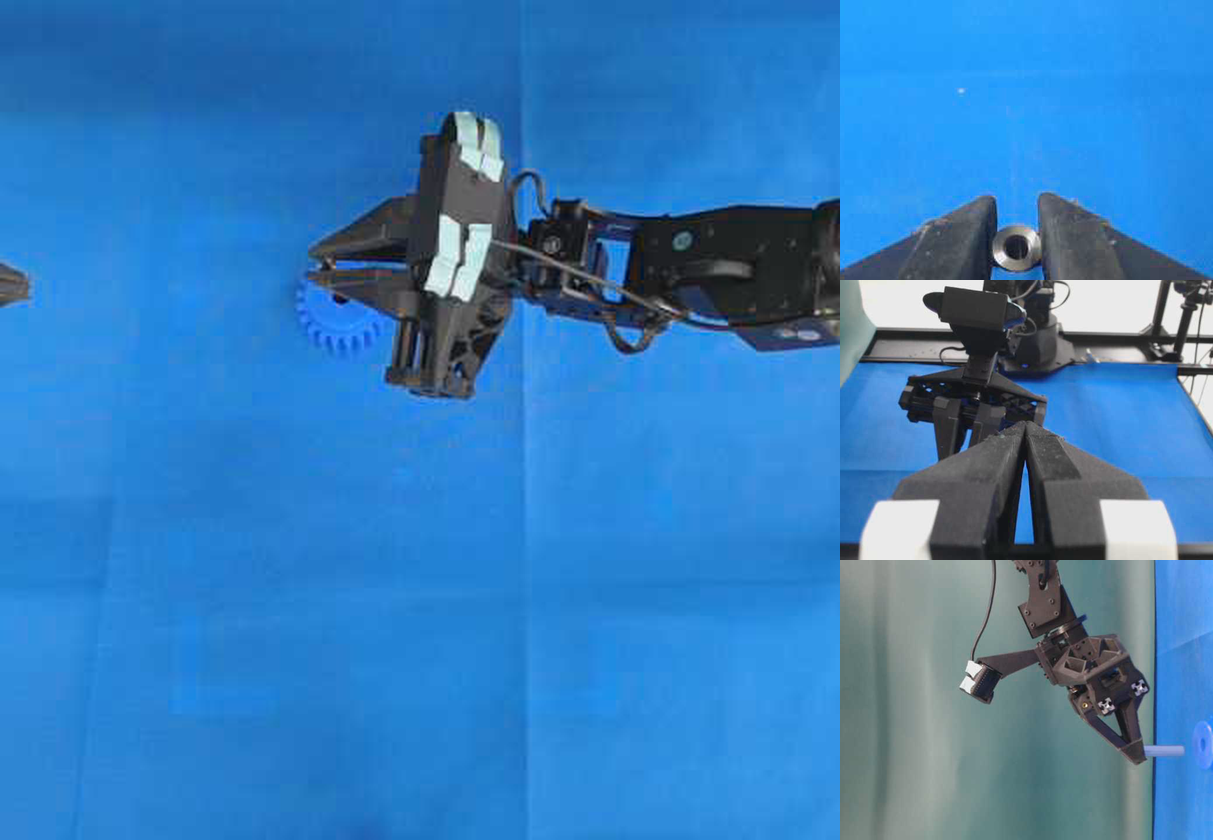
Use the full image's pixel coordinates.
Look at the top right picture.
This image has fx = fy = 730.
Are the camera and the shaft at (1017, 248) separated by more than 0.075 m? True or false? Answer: true
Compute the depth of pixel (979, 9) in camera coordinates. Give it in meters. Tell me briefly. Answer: The camera is 0.351 m from pixel (979, 9).
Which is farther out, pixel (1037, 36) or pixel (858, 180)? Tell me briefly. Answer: Pixel (1037, 36) sits farther back.
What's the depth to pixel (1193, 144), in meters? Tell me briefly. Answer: 0.316 m, roughly.
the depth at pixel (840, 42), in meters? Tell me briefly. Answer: Approximately 0.333 m.
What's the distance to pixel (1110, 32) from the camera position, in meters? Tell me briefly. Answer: Maybe 0.349 m.
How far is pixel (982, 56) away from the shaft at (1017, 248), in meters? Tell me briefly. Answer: About 0.188 m.
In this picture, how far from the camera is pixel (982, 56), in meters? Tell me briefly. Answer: About 0.334 m.
